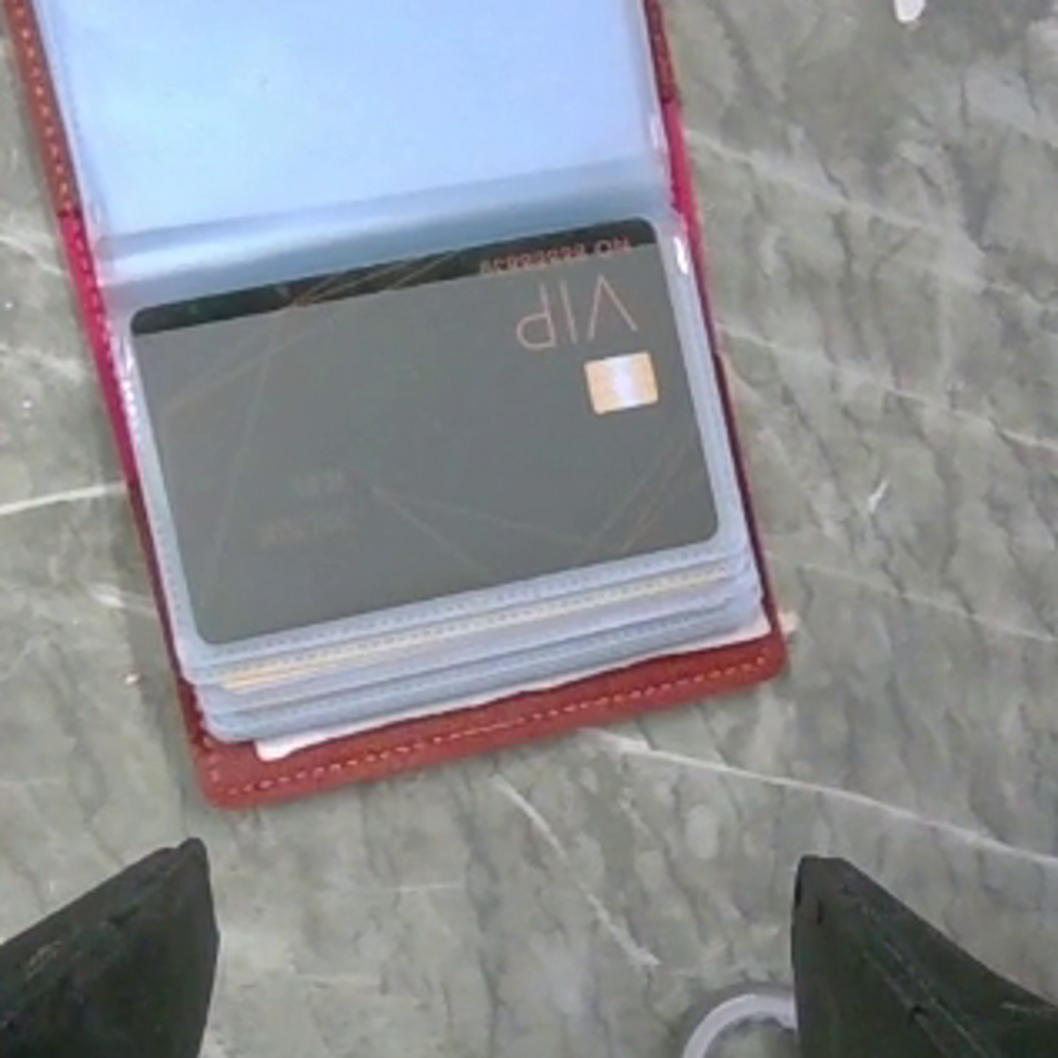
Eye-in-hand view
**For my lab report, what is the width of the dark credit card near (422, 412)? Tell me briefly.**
About 53 mm across.

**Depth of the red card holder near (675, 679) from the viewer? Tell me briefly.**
256 mm or so.

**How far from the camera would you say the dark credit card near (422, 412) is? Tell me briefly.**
Estimated at 230 mm.

